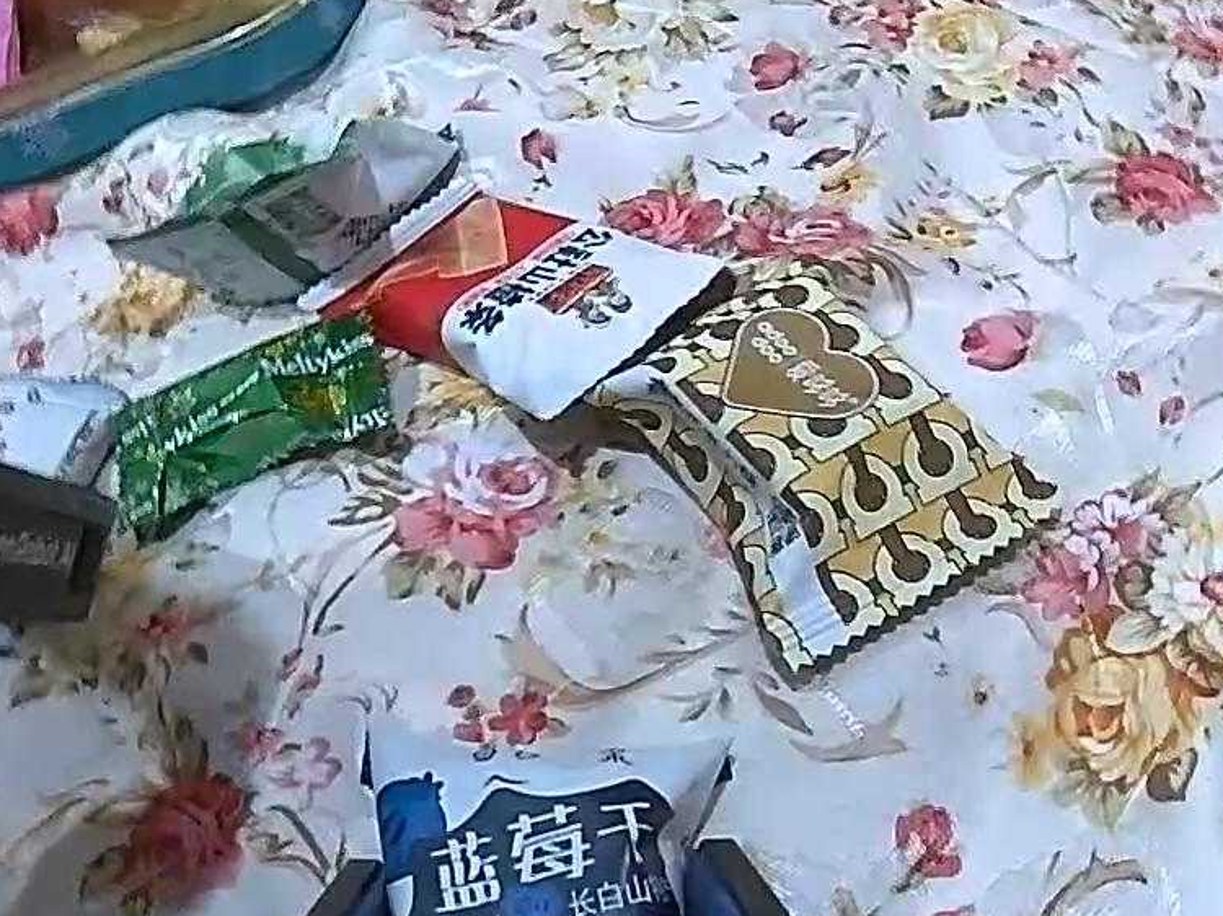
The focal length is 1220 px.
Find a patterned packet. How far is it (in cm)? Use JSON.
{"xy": [530, 872], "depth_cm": 13.4}
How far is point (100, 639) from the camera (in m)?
0.217
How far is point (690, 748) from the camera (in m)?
0.175
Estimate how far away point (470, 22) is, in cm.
30.7
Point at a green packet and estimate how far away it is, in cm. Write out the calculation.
Pixel: (304, 393)
Edge pixels: (218, 364), (267, 470)
Size in pixels = √((267 − 218)² + (470 − 364)²) = 117 px
Actual size ≈ 2.3 cm
Depth = focal length × actual size / size in pixels = 1220 × 2.3 / 117 = 24.0 cm
